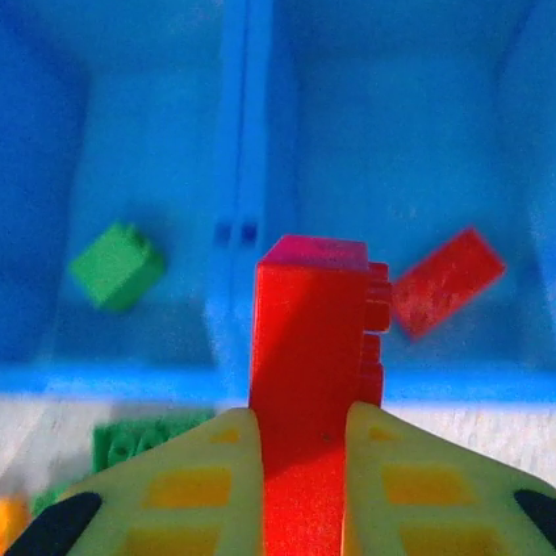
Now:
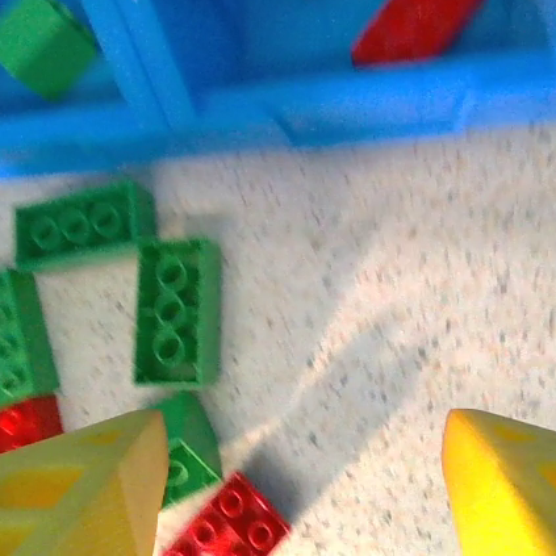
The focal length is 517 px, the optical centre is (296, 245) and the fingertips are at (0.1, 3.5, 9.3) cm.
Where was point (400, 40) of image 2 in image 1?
[420, 303]
